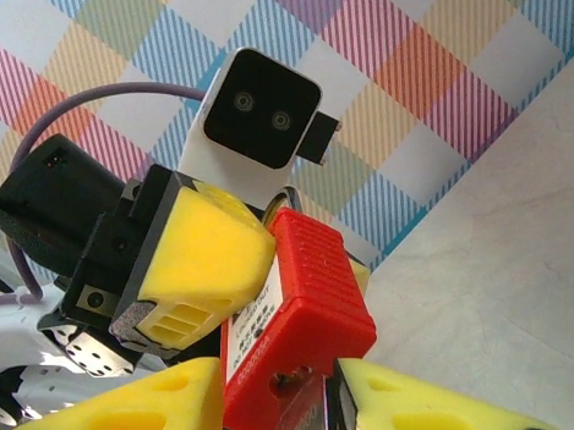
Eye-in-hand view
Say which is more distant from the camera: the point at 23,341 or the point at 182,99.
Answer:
point at 182,99
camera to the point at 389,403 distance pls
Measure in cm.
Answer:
7.2
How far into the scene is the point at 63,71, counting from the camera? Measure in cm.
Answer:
61.7
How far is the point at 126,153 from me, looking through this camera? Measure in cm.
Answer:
65.3
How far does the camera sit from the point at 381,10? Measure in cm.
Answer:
59.2
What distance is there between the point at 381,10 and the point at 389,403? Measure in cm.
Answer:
60.0
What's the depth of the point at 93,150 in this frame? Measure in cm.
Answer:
65.3
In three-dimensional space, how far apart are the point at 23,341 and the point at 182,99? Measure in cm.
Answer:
37.8
